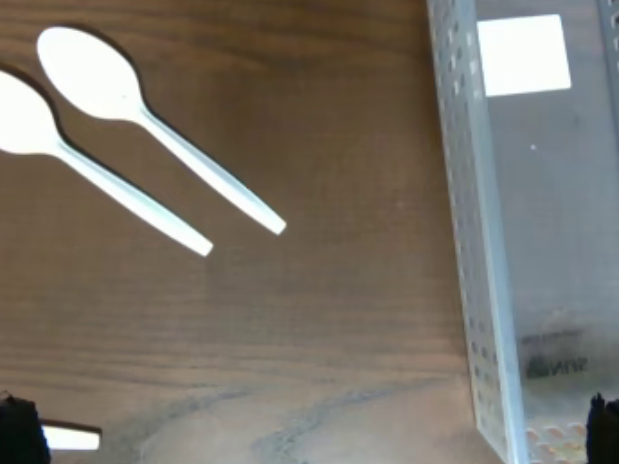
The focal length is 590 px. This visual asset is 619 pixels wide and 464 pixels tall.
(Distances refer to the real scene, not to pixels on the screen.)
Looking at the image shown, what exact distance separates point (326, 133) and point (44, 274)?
6.93 inches

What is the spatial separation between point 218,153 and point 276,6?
0.304 feet

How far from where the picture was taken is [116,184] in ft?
1.070

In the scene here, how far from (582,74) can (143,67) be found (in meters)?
0.256

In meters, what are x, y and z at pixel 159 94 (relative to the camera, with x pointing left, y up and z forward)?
(0.085, 0.078, 0.331)

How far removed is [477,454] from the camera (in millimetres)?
329

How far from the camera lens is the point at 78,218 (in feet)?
1.067

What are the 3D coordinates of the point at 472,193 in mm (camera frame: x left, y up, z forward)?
(-77, 18, 275)

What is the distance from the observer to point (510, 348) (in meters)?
0.246

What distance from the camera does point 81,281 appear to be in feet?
1.062

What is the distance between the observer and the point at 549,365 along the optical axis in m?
0.333

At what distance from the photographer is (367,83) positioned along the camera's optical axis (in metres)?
0.338

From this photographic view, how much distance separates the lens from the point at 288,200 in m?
0.332

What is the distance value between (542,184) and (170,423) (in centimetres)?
25.0

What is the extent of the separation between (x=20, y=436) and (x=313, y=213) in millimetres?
250

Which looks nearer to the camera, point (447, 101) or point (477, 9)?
point (447, 101)

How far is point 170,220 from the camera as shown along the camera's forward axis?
12.89 inches

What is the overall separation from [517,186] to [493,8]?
0.349 ft

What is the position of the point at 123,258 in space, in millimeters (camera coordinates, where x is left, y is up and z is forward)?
(104, -14, 325)

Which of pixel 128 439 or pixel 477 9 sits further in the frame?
pixel 477 9
